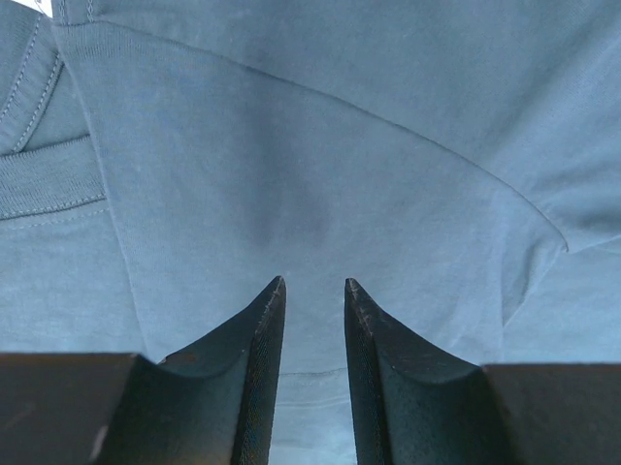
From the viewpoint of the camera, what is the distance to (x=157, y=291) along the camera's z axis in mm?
174

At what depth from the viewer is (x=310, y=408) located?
9.18 inches

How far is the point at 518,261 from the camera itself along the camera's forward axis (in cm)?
20.4

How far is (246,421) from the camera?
66 millimetres

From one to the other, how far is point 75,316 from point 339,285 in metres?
0.125

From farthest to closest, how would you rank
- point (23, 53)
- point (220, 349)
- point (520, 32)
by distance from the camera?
point (520, 32)
point (23, 53)
point (220, 349)

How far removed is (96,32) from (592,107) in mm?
201

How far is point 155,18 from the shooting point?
0.124 metres

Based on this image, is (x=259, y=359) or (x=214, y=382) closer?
(x=214, y=382)

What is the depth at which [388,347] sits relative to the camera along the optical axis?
80 millimetres

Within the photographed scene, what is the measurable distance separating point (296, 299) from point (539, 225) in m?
0.132

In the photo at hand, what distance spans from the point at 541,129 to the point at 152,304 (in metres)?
0.196

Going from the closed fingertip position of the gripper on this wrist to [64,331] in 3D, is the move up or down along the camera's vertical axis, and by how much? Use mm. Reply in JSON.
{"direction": "down", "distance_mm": 25}

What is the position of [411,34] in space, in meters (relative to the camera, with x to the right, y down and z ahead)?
(0.035, -0.075, 0.140)

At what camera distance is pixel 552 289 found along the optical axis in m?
0.220

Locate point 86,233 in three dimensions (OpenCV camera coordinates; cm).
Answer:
(-9.5, -0.1, 15.5)

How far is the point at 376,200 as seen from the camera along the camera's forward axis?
172 millimetres

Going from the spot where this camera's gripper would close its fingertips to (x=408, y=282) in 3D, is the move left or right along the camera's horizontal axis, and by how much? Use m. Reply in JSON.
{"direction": "right", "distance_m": 0.049}

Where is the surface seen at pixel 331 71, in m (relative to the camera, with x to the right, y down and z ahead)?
(0.005, -0.062, 0.142)

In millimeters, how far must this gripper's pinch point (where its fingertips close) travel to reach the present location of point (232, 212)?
48

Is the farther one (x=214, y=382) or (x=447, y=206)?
(x=447, y=206)

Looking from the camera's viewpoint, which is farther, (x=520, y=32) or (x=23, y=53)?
(x=520, y=32)

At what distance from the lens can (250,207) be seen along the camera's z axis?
16.3 cm

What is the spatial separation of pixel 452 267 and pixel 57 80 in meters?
0.188

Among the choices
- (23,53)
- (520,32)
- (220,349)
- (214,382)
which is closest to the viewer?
(214,382)

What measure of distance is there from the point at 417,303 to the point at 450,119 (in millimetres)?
98

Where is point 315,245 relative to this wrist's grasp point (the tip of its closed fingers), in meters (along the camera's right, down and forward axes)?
(0.001, -0.016, 0.028)
